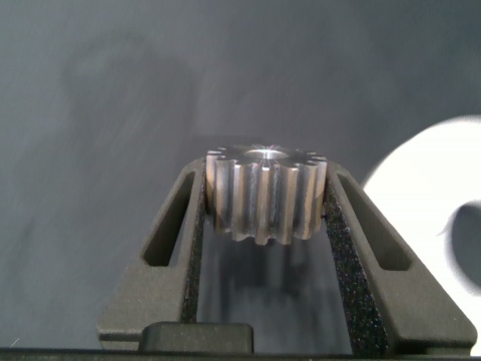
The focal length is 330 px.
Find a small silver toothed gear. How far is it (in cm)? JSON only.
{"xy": [266, 179], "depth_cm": 10.1}
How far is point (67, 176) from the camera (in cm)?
15.7
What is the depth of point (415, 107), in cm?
18.5
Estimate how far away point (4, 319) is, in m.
0.14
